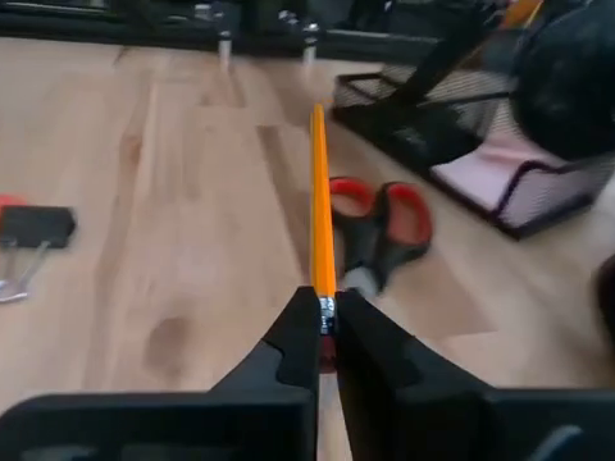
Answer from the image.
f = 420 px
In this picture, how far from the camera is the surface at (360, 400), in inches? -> 2.9in
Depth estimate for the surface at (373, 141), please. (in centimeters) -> 34.5cm
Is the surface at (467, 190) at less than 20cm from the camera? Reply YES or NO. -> NO
